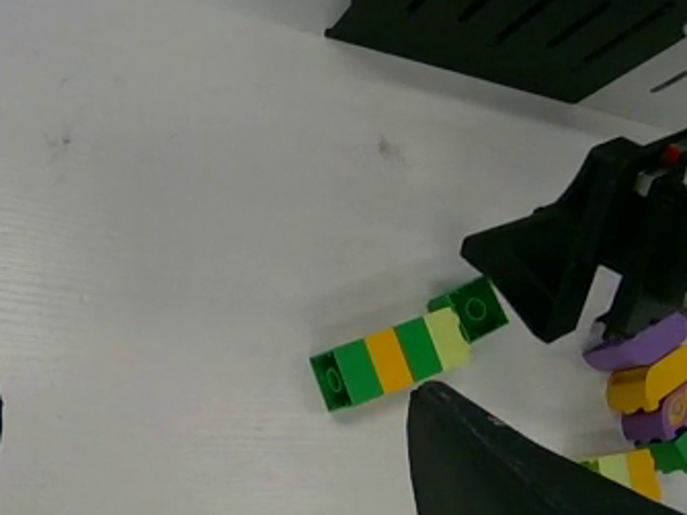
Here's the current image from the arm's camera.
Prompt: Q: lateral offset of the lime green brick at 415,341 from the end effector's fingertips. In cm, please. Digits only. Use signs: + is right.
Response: 10.4

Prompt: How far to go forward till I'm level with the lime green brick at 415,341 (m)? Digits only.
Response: 0.175

